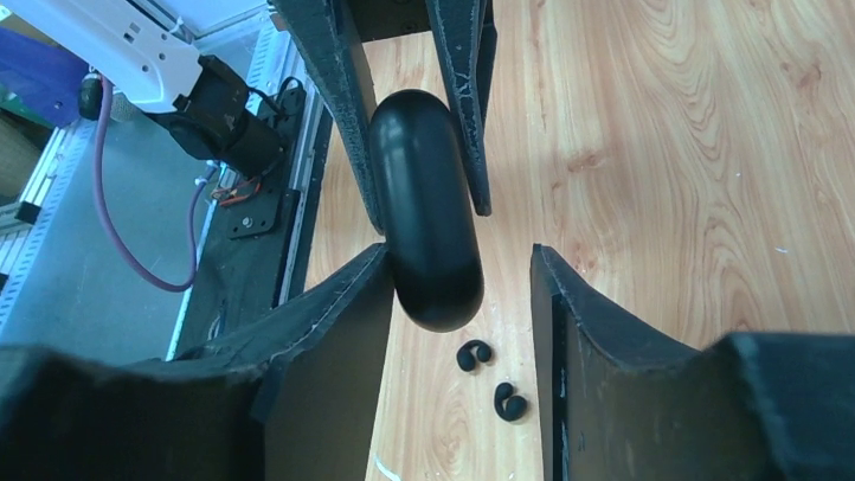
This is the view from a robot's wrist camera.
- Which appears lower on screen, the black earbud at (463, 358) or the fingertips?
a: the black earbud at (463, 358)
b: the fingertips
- a
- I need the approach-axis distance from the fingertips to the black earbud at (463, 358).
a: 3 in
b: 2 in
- a
